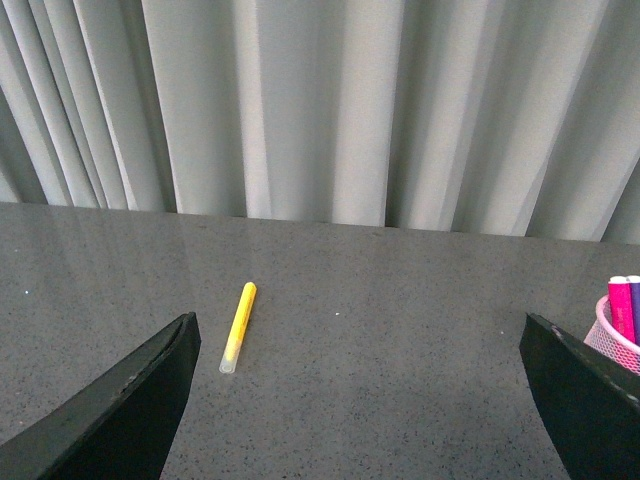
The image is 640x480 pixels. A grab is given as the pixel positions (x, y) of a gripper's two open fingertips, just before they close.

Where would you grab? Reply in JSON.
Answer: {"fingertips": [[227, 321], [257, 323]]}

